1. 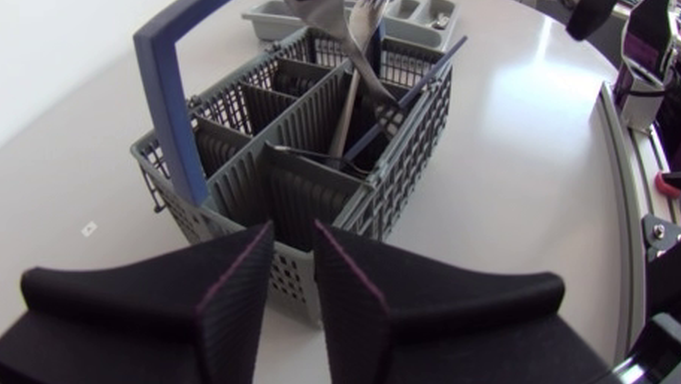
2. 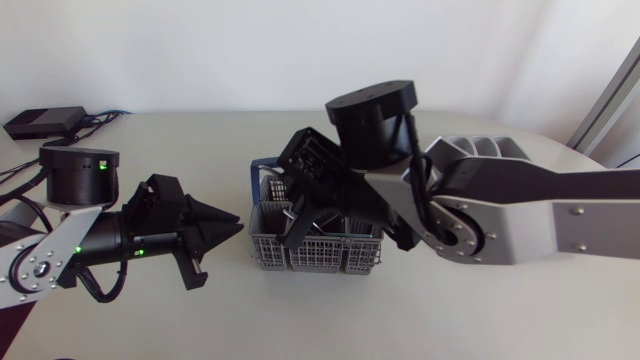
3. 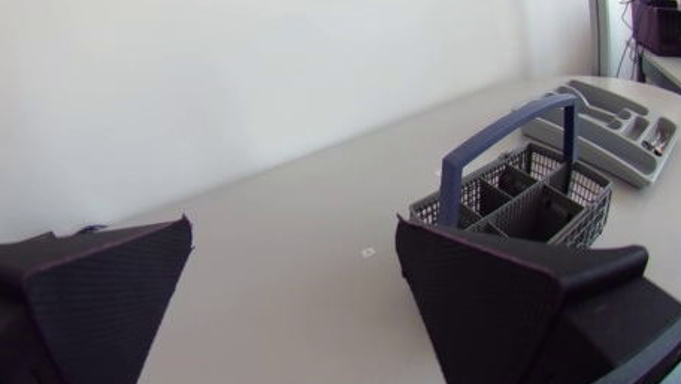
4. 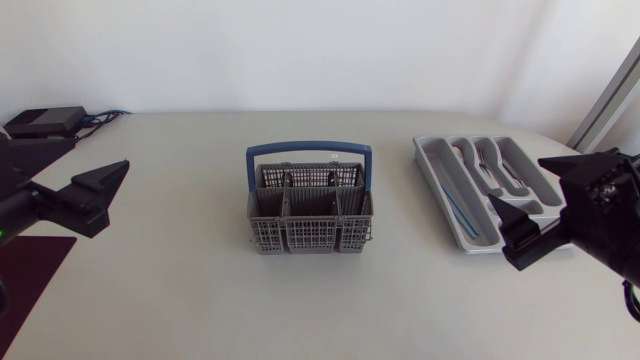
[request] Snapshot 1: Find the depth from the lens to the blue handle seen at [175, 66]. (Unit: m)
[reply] 0.110 meters.
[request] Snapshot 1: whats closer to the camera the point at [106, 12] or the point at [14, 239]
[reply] The point at [14, 239].
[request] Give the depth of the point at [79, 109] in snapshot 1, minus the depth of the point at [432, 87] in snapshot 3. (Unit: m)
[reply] -0.428 meters.
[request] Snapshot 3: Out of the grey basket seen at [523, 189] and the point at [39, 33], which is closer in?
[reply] The grey basket seen at [523, 189].
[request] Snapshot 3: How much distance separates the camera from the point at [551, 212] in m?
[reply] 0.368 meters.
